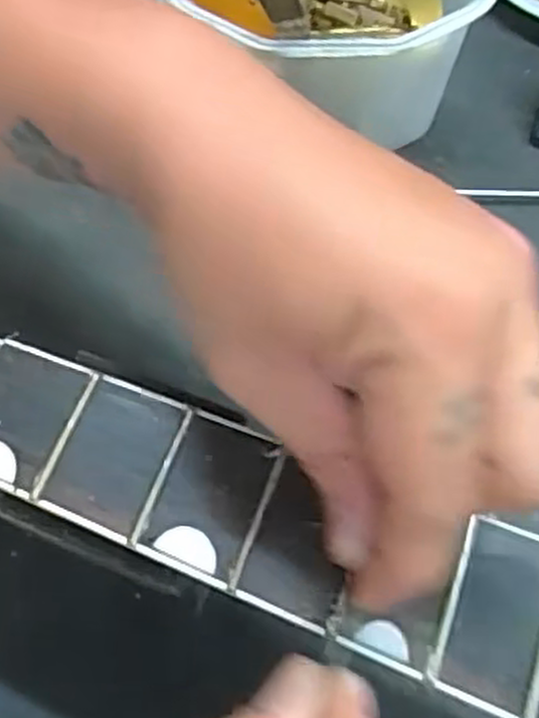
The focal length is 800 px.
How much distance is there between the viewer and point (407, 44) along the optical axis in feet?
1.03

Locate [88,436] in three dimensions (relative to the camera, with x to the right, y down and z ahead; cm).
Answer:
(-5.6, 2.3, 25.1)

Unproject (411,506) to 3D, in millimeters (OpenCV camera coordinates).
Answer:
(32, 33, 190)

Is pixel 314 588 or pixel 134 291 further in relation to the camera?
pixel 134 291

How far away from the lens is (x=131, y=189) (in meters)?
0.21

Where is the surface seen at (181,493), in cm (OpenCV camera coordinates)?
(-2.6, 3.9, 24.5)

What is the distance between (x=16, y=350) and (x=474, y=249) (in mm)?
154

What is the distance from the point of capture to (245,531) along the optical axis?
0.786 ft

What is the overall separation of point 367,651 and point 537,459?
0.08m

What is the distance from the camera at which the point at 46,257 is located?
0.40 metres

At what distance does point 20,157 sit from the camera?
0.775ft

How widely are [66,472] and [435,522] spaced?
0.374 ft

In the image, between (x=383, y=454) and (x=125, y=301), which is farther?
(x=125, y=301)

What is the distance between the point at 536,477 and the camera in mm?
191

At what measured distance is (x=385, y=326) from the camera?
17.4 centimetres

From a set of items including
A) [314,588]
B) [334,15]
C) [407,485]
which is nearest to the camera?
[407,485]

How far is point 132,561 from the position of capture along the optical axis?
0.803 feet

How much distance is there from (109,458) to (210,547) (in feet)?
0.13

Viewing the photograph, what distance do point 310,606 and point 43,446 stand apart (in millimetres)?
92

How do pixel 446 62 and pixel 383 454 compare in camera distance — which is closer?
pixel 383 454

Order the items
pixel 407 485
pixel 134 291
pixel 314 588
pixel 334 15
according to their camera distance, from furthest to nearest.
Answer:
1. pixel 134 291
2. pixel 334 15
3. pixel 314 588
4. pixel 407 485

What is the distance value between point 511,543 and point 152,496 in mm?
105

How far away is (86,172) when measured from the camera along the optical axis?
22.4 centimetres
